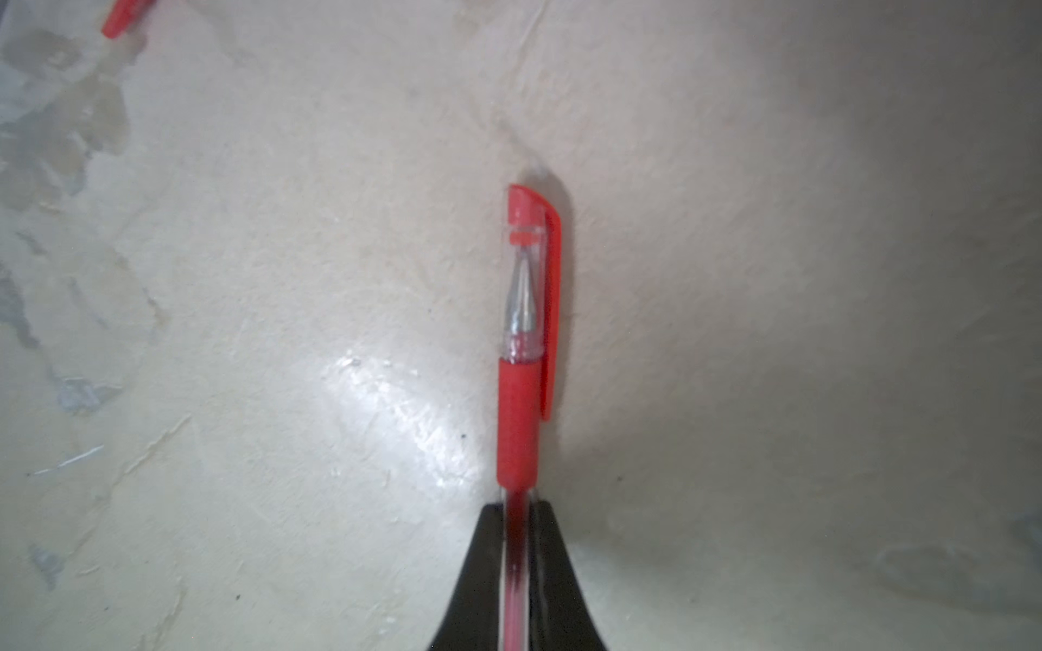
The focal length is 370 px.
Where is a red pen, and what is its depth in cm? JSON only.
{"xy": [518, 417], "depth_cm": 9.1}
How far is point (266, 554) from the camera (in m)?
0.119
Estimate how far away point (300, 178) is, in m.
0.098
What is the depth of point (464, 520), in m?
0.104
